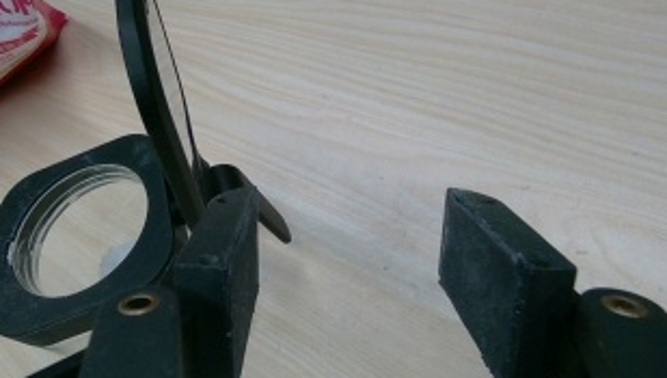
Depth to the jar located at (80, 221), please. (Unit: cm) It's roughly 27.8 centimetres from the lens.
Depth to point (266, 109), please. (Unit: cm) It's roughly 29.9 centimetres from the lens.
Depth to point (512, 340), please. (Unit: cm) It's roughly 7.5 centimetres from the lens.
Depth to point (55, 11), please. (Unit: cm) It's roughly 38.2 centimetres from the lens.
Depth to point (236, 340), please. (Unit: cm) It's roughly 7.7 centimetres from the lens.
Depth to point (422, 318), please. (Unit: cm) It's roughly 21.3 centimetres from the lens.
